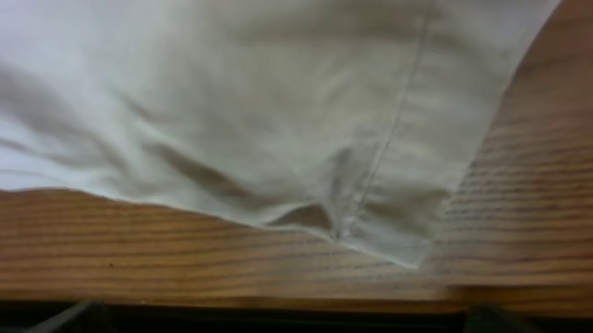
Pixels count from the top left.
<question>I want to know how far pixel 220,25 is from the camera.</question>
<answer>0.118 metres</answer>
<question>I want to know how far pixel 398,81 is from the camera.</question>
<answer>0.118 metres</answer>
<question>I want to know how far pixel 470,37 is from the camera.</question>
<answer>0.108 metres</answer>
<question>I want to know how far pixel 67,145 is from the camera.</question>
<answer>0.157 metres</answer>
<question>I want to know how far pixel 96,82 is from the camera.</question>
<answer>0.138 metres</answer>
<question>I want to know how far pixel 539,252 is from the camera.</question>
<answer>0.146 metres</answer>
